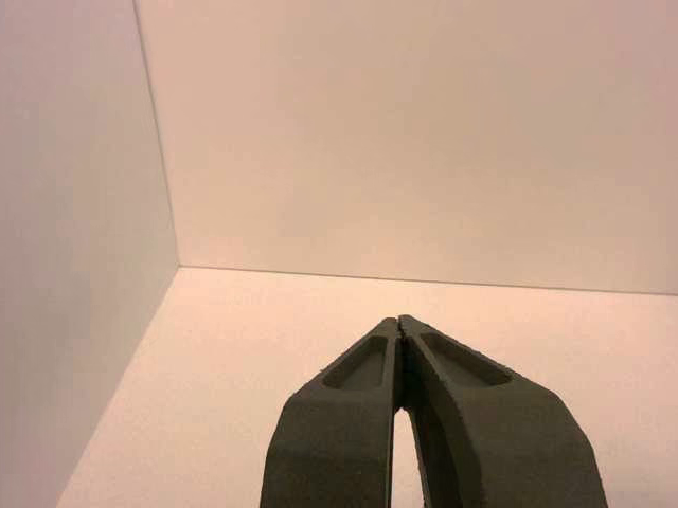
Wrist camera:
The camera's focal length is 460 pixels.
**Question:** what is distance between the spot at 201,41 and the spot at 431,279
[A] 69.6 centimetres [B] 107.9 centimetres [C] 167.4 centimetres [D] 44.8 centimetres
**Answer:** [D] 44.8 centimetres

**Question:** what is distance between the spot at 21,165 and the spot at 550,295
[A] 67.1 centimetres [B] 124.2 centimetres
**Answer:** [A] 67.1 centimetres

**Question:** what is distance between the spot at 623,100 and the spot at 110,111
[A] 58.0 centimetres [B] 5.9 centimetres [C] 27.0 centimetres [D] 12.6 centimetres
**Answer:** [A] 58.0 centimetres

**Question:** Could you figure out which of the spot at 496,70 and the spot at 21,165 is farther away?
[A] the spot at 21,165 [B] the spot at 496,70
**Answer:** [B] the spot at 496,70

**Question:** What's the depth of the spot at 201,41 in this frame?
[A] 52.8 centimetres [B] 110.6 centimetres
**Answer:** [A] 52.8 centimetres

**Question:** How far into the scene is the spot at 623,100, counting from the camera?
[A] 10.9 centimetres [B] 31.3 centimetres [C] 18.4 centimetres [D] 53.1 centimetres
**Answer:** [D] 53.1 centimetres

